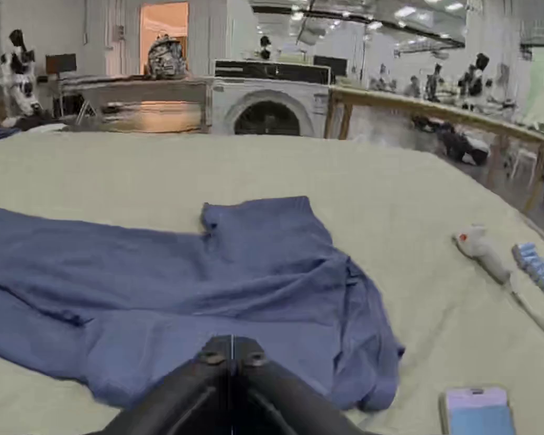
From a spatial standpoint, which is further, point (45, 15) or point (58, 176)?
point (45, 15)

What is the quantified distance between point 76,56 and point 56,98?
4.098 ft

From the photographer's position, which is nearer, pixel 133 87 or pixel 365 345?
pixel 365 345

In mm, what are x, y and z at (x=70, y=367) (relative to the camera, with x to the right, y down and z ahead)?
(-164, 130, 191)

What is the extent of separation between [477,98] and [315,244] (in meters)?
4.33

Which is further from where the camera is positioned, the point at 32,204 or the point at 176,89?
the point at 176,89

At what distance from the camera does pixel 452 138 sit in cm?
360.9

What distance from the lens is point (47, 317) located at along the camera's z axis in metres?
0.23

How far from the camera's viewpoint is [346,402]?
7.76 inches

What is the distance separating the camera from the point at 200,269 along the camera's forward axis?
0.33m

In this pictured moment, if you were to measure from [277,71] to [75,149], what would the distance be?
1.02 meters

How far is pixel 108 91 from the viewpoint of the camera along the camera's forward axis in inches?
59.14

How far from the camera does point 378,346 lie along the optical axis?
0.24 m

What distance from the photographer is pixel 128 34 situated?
5278 mm

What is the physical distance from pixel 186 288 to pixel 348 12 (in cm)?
909.9

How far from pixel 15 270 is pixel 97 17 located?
676.7 centimetres

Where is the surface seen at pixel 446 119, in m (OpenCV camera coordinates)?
(0.999, -0.533, 1.455)

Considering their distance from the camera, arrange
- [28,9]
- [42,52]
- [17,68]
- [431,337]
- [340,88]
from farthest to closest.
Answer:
[42,52], [28,9], [17,68], [340,88], [431,337]

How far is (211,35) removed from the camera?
17.918 ft

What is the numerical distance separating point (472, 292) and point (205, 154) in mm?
684

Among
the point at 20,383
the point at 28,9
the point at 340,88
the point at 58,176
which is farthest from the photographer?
the point at 28,9

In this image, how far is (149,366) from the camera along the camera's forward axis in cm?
20.2

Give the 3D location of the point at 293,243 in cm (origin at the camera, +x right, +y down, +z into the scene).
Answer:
(2.8, 3.4, 39.0)
